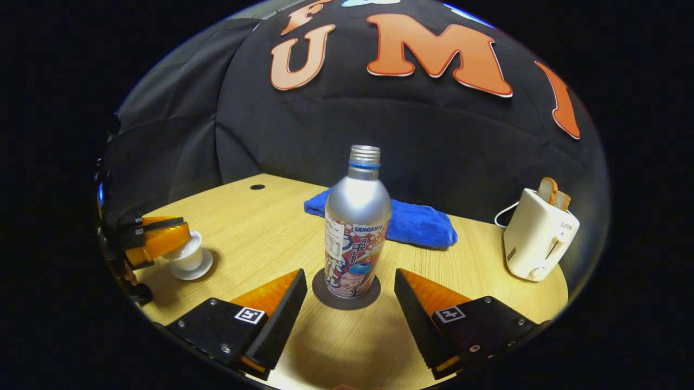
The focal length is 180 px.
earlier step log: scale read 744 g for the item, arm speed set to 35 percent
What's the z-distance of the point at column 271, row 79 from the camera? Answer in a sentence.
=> The distance between the lens and the point at column 271, row 79 is 383 mm.
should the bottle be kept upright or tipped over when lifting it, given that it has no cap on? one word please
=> upright
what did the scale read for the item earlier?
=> 744 g
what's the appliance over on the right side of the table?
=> a white toaster with bread in it
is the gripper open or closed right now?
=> the gripper is open, with its two fingers spread apart.
